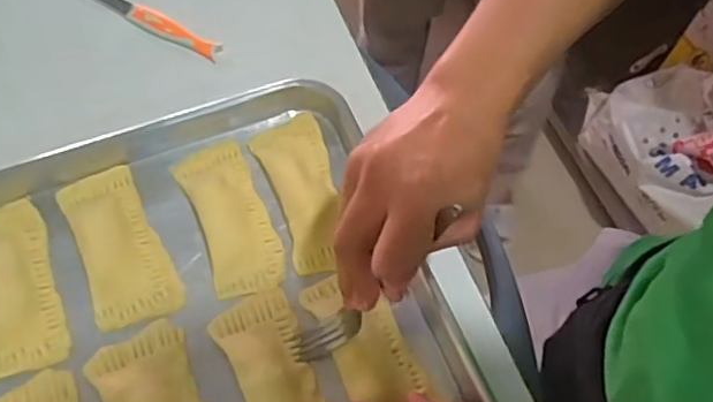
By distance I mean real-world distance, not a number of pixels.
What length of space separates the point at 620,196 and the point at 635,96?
0.263m

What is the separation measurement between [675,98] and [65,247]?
119.5cm

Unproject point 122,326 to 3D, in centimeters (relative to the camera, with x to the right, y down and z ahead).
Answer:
(-15.7, 8.4, 44.3)

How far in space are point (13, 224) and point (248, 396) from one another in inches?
8.47

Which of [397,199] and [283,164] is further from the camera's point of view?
[283,164]

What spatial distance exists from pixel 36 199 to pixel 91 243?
61 millimetres

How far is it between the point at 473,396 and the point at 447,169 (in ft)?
0.606

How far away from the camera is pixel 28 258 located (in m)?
0.460

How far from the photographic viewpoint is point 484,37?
37.5 cm

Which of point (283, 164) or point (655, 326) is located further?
point (283, 164)

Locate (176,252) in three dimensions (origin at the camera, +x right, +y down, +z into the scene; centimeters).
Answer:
(-12.9, 3.7, 47.2)

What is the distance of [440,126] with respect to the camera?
13.67 inches

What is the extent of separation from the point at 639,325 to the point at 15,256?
1.375ft

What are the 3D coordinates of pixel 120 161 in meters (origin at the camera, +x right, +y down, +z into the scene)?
(-0.178, -0.030, 0.495)

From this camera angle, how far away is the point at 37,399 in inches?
16.36

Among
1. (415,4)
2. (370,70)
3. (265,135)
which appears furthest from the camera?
(415,4)

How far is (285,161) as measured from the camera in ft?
1.608

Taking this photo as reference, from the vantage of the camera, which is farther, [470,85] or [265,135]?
[265,135]

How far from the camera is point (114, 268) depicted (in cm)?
45.9

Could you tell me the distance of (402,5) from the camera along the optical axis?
1147mm

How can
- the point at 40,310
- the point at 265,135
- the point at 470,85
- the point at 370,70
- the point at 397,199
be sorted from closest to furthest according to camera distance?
the point at 397,199, the point at 470,85, the point at 40,310, the point at 265,135, the point at 370,70

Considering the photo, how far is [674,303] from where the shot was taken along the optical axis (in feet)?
1.197

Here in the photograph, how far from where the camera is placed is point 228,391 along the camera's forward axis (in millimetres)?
423
